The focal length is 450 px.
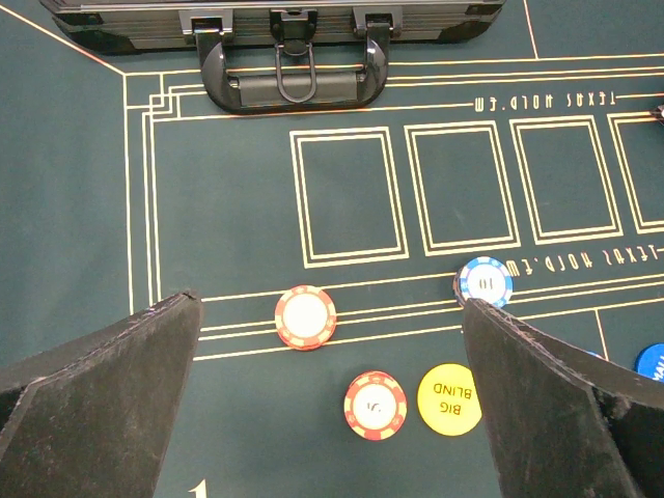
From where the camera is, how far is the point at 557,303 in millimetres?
340

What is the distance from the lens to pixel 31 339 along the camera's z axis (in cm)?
30.1

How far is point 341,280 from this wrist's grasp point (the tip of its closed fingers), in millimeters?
180

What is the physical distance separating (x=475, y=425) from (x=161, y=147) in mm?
306

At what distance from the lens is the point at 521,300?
0.338 meters

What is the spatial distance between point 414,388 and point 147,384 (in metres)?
0.238

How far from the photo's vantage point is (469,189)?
35.4 cm

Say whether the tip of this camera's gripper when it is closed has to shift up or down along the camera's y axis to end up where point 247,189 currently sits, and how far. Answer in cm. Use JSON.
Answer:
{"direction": "up", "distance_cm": 6.3}

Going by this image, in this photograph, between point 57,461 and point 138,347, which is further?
point 138,347

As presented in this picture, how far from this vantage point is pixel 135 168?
13.10 inches

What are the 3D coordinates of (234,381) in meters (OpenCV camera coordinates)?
(-0.066, 0.090, 0.307)

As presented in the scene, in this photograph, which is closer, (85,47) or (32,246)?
(32,246)

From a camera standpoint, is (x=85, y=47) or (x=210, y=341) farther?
(x=85, y=47)

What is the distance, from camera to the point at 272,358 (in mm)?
313

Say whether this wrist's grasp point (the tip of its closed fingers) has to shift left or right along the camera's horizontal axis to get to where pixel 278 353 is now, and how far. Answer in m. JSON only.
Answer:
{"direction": "left", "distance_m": 0.036}

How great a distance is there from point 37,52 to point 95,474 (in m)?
0.364

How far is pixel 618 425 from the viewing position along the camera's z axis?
6.3 cm

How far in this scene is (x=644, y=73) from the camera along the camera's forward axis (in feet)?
1.292

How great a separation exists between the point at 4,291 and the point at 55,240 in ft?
0.150

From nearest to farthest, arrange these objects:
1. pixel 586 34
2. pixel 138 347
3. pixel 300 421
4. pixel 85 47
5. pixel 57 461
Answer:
pixel 57 461
pixel 138 347
pixel 300 421
pixel 85 47
pixel 586 34

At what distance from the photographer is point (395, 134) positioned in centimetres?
35.8

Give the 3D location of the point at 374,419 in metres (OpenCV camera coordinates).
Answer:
(0.027, 0.110, 0.288)

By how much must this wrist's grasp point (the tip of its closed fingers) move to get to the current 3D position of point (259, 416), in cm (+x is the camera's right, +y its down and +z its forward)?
(-4.8, 9.5, 15.5)

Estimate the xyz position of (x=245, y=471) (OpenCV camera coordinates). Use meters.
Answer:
(-0.057, 0.147, 0.296)

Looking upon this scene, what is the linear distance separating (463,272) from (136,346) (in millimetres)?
257

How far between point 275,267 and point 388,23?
0.640 ft

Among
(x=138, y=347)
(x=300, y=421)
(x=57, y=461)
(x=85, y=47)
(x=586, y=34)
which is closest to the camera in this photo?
(x=57, y=461)
